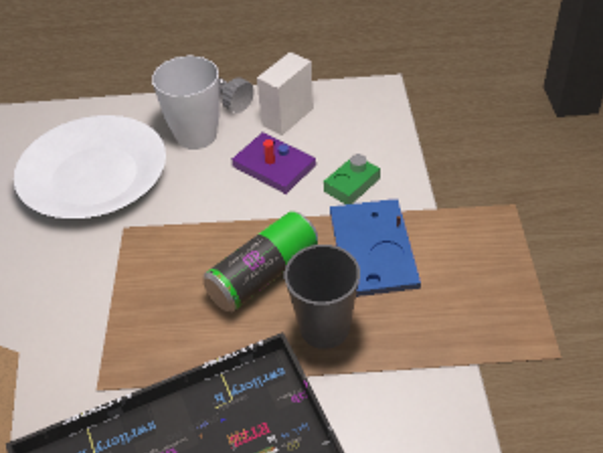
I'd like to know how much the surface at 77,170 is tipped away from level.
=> Roughly 0 deg.
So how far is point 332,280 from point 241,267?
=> Roughly 10.0cm.
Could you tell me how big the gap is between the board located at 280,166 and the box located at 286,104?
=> Roughly 2.0cm.
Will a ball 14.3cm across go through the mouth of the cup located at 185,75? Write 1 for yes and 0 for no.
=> 0
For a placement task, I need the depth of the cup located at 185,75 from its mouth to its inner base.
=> Roughly 10.2cm.
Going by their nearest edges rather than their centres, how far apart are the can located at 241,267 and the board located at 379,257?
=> Roughly 2.4cm.
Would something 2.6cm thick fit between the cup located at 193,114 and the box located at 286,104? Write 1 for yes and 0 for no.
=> 1
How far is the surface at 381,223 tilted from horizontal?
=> Roughly 2 deg.
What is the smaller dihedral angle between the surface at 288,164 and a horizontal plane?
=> Roughly 2 deg.
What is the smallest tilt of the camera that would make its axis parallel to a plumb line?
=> Roughly 42 deg.
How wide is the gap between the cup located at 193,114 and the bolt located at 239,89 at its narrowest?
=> Roughly 2.2cm.
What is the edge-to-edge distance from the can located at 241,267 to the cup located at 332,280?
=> Roughly 4.7cm.
